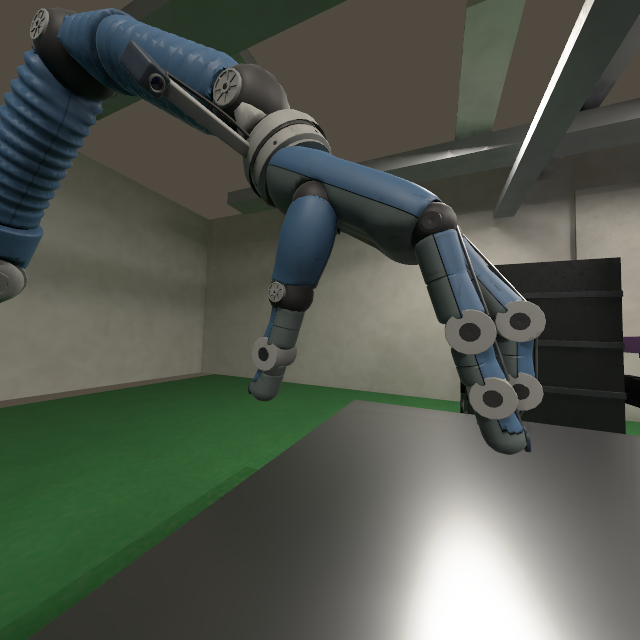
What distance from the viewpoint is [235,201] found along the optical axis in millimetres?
5202

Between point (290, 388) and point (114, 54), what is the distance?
5.607 metres

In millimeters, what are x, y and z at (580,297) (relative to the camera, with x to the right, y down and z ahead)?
(2205, -190, 2298)

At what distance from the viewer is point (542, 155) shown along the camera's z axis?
10.125 feet

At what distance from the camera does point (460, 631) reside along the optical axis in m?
0.293

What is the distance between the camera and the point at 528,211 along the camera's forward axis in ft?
15.442

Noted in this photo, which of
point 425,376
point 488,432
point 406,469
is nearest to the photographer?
point 488,432

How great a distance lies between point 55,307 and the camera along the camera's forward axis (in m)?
4.625

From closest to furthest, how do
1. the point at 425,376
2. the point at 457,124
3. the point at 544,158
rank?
the point at 544,158 → the point at 457,124 → the point at 425,376

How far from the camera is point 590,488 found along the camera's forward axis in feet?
1.935

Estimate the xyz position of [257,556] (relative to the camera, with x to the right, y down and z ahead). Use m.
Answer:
(-0.088, 0.333, 0.383)

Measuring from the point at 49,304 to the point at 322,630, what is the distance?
20.526 feet

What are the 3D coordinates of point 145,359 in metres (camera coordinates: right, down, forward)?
(-3.893, 0.881, 6.056)

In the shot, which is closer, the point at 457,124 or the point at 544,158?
the point at 544,158

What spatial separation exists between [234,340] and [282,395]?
2.727 metres

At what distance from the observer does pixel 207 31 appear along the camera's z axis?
2255mm

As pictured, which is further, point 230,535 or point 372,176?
point 230,535

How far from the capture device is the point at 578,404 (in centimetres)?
227.4

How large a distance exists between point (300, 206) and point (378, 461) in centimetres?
67.6

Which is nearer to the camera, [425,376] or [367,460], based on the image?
[367,460]

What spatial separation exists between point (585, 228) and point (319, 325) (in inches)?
191.67

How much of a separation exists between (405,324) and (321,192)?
5473 millimetres

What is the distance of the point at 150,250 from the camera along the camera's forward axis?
6.143 meters
